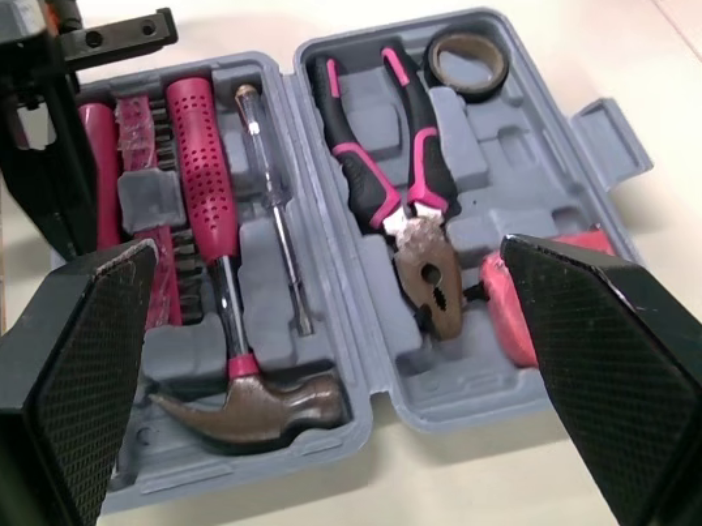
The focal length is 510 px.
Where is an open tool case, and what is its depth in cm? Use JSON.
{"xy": [533, 179], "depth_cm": 23.9}
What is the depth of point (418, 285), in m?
0.215
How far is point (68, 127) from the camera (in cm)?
18.5
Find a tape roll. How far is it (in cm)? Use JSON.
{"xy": [441, 68], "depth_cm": 27.0}
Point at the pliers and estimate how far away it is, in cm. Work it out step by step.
Position in the image: (415, 239)
Edges: (349, 207), (452, 178)
Span in pixels = √((452 - 349)² + (207 - 178)²) = 107 px
Actual span ≈ 5.0 cm
Depth = focal length × actual span / span in pixels = 510 × 5.0 / 107 = 23.8 cm
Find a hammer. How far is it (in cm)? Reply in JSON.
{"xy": [209, 188], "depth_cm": 23.8}
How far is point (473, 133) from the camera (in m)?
0.250
